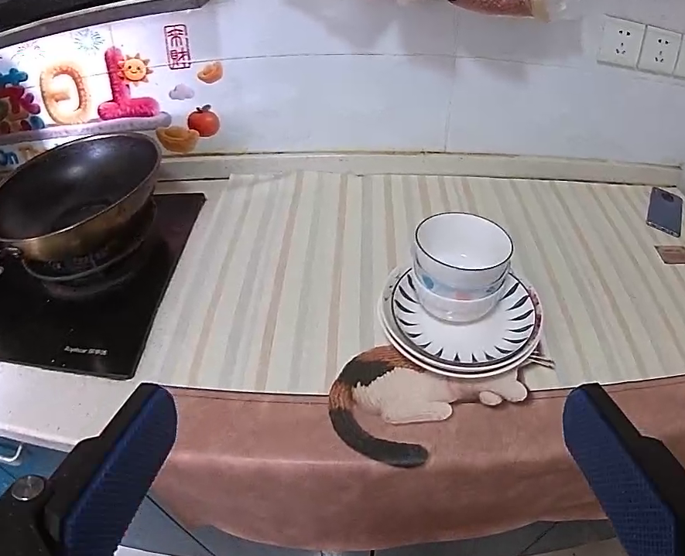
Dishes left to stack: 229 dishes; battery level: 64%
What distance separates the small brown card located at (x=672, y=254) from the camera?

Approx. 26.8 in

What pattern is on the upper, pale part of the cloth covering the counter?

Stripes

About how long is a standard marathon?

About 42.2 kilometres

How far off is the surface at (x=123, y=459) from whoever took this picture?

Approx. 3.5 in

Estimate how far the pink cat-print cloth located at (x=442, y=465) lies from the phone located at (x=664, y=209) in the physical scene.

Approx. 27.1 in

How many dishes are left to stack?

229 dishes

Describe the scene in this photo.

A kitchen counter is covered with a cloth, and a stack of bowls and plates sits on it. A dark wok rests on a black cooktop to the left, and colourful stickers decorate the tiled wall behind it. Two dark blue gripper fingers reach in from the bottom corners.

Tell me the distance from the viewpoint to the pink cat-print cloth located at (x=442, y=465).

Approx. 18.1 in

